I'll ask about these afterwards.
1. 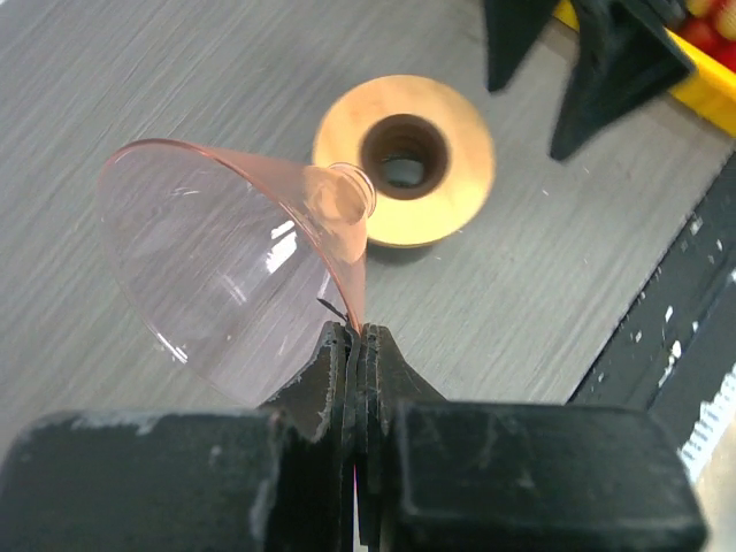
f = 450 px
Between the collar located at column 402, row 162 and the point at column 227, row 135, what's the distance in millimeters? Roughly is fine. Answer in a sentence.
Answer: The vector from the collar located at column 402, row 162 to the point at column 227, row 135 has a length of 224 mm.
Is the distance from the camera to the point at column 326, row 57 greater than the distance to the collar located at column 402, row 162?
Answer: yes
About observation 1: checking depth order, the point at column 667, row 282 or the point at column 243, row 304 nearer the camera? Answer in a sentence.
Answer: Between the point at column 667, row 282 and the point at column 243, row 304, the one that comes first in depth is the point at column 243, row 304.
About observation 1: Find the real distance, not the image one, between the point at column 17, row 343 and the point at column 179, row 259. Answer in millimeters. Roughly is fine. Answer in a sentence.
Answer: The vector from the point at column 17, row 343 to the point at column 179, row 259 has a length of 348 mm.
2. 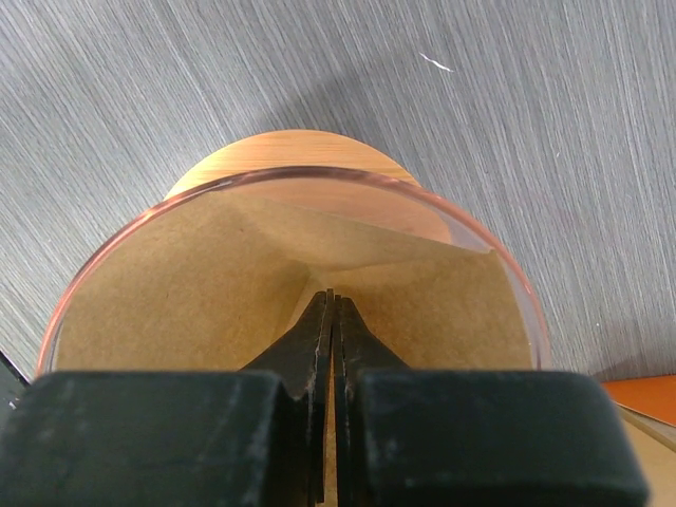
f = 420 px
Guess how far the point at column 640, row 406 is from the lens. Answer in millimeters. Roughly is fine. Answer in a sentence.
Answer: The point at column 640, row 406 lies at roughly 332 mm from the camera.
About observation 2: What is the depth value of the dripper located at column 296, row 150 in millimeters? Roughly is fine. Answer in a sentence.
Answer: Relative to the camera, the dripper located at column 296, row 150 sits at a depth of 141 mm.
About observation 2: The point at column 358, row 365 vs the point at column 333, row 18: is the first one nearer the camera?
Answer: yes
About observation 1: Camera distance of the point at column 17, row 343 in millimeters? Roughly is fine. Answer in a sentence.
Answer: Relative to the camera, the point at column 17, row 343 sits at a depth of 416 mm.
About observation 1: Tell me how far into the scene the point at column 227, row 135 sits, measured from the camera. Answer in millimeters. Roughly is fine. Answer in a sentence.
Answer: The depth of the point at column 227, row 135 is 450 mm.
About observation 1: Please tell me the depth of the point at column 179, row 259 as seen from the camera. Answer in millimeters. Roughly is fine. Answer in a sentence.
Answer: From the lens, the point at column 179, row 259 is about 184 mm away.
